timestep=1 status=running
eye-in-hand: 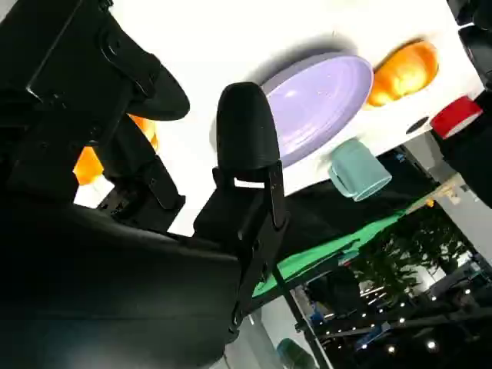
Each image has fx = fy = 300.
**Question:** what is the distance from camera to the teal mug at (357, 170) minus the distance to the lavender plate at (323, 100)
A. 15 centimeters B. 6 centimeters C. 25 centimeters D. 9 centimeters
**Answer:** A

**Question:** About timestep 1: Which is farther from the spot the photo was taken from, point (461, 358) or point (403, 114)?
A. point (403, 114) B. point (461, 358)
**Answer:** B

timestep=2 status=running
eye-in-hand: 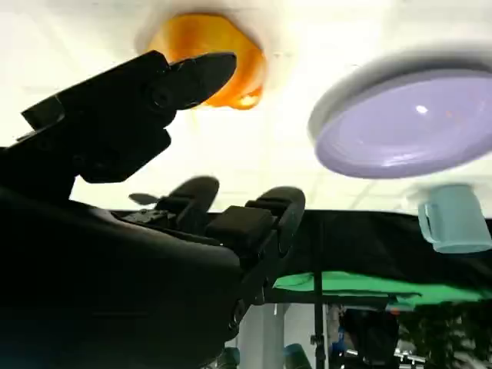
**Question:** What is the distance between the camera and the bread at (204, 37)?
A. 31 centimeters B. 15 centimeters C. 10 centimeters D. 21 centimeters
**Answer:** D

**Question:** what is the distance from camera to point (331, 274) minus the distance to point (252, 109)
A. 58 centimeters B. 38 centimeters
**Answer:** A

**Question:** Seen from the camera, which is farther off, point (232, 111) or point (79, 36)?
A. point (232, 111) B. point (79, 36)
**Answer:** A

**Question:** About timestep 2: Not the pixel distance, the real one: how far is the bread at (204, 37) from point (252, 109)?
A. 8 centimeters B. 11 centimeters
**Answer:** B

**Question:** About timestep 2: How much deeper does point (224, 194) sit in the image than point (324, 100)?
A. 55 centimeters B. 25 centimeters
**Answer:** B

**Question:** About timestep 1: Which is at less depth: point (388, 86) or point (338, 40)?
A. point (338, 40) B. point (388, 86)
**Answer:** A

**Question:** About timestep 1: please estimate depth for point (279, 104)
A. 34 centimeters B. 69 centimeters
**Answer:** A

